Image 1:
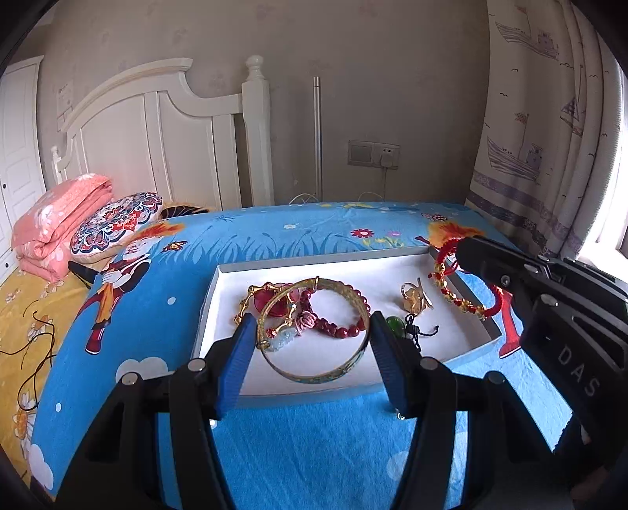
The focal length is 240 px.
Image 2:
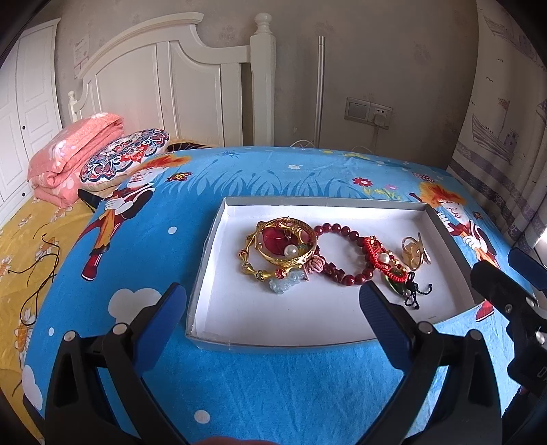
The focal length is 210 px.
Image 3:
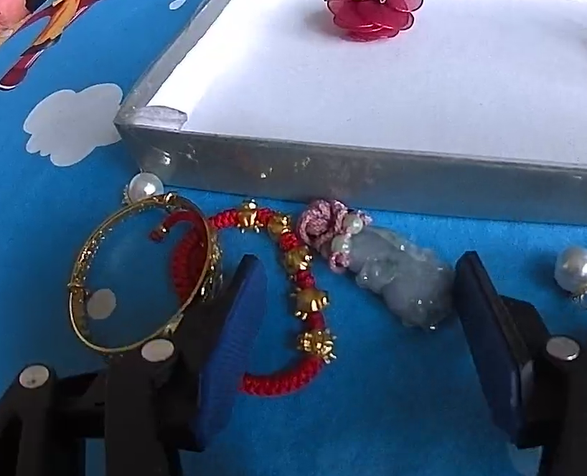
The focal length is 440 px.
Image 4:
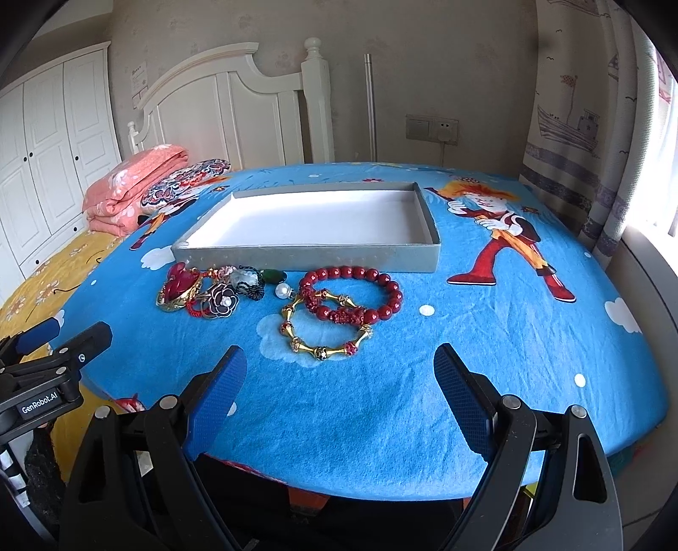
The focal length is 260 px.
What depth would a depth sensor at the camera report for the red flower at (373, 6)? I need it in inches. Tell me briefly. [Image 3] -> Somewhere near 7.2 inches.
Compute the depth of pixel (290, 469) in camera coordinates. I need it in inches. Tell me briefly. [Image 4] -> About 4.7 inches from the camera.
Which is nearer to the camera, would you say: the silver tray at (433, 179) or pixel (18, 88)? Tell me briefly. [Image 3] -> the silver tray at (433, 179)
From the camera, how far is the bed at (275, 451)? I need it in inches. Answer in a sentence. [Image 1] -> It's 5.5 inches away.
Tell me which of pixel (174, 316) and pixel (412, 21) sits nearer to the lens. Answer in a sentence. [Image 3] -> It looks like pixel (174, 316) is nearer.
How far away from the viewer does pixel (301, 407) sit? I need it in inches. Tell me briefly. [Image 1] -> Estimated at 6.9 inches.
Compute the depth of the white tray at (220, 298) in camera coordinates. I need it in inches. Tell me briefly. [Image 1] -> Looks like 10.6 inches.
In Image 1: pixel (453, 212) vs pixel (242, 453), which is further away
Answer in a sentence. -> The more distant is pixel (453, 212).
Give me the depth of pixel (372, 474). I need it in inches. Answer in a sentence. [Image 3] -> The camera is 4.1 inches from pixel (372, 474).
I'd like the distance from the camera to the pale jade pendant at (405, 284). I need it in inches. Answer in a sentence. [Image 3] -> Its depth is about 4.7 inches.
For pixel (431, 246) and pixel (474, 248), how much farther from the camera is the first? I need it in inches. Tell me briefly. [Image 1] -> by 8.1 inches
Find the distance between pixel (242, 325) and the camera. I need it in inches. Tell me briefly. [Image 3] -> Somewhere near 4.1 inches.
